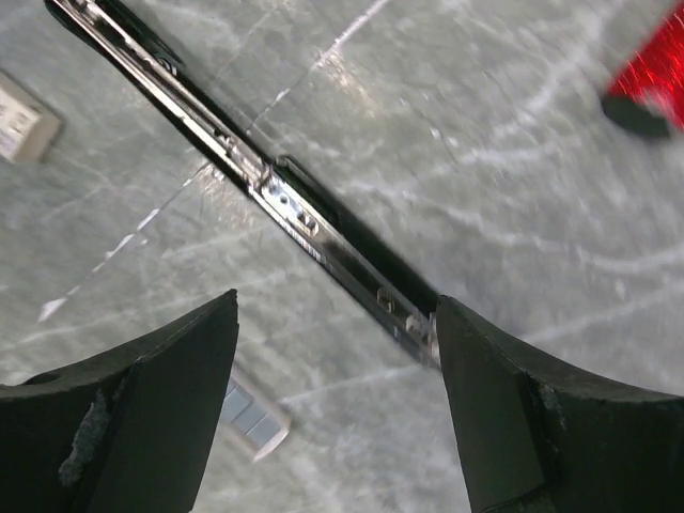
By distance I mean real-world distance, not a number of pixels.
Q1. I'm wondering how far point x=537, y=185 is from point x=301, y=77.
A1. 0.138 m

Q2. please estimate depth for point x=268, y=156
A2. 0.233 m

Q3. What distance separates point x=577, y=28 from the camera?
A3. 0.209 m

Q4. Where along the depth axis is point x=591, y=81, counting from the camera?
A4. 0.212 m

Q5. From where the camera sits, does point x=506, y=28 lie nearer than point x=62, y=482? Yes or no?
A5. no

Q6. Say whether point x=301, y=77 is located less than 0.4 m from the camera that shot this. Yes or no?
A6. yes

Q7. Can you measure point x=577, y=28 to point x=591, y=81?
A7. 0.027 m

